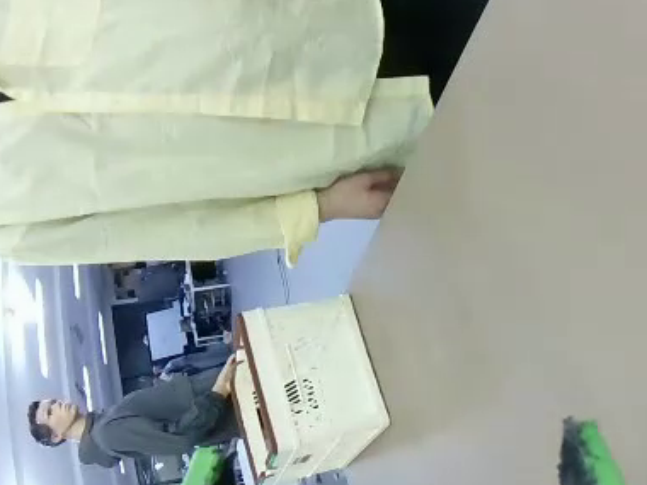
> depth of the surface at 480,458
about 69.8cm
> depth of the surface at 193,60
about 72.4cm
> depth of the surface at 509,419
about 62.5cm
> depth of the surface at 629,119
about 40.9cm
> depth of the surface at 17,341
about 443.2cm
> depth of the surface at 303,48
about 77.4cm
